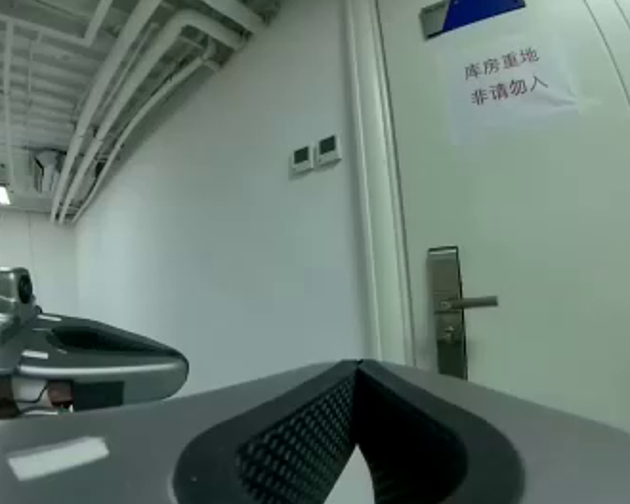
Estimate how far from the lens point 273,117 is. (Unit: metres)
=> 1.035 m.
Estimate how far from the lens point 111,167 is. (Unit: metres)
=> 2.913 m.
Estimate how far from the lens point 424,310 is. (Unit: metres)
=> 0.644 m.
